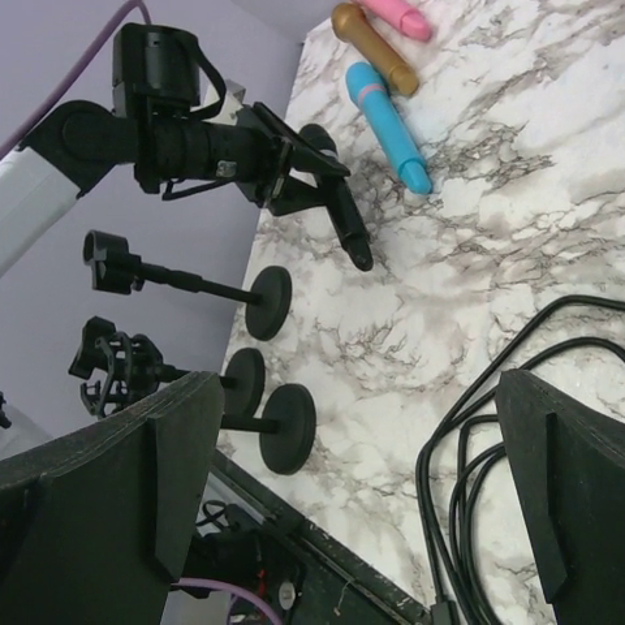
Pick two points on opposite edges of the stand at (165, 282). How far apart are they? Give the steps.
Real size ≈ 23.9 cm
Edge pixels: (91, 268), (287, 307)
Apparent size = √((287 - 91)² + (307 - 268)²) = 200 px
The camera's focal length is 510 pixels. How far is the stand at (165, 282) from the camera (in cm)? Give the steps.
Distance = focal length · real size / apparent size = 510 · 23.9 / 200 = 60.9 cm
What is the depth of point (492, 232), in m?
0.449
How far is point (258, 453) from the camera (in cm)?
67.8
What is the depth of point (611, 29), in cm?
40.2
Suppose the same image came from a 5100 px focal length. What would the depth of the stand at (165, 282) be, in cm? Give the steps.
Distance = focal length · real size / apparent size = 5100 · 23.9 / 200 = 609.5 cm
